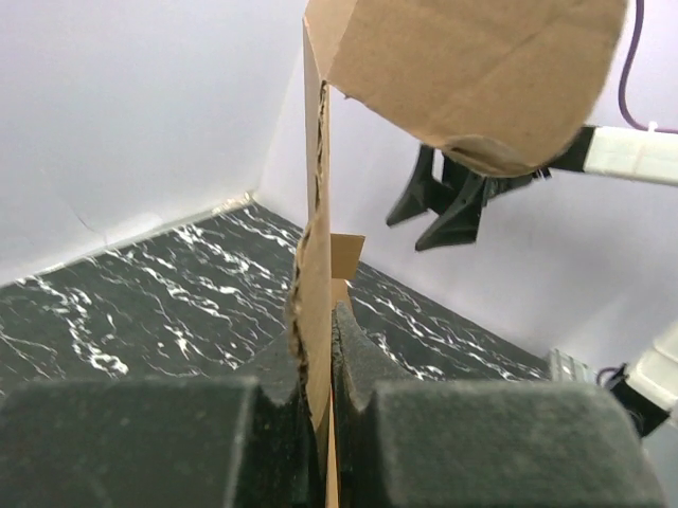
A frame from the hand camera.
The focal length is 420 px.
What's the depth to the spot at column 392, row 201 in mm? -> 880
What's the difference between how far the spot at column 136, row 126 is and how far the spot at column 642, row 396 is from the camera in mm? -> 118
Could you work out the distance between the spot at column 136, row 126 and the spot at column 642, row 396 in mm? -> 769
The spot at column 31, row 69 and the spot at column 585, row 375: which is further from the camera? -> spot at column 585, row 375
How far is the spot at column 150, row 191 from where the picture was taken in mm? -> 704
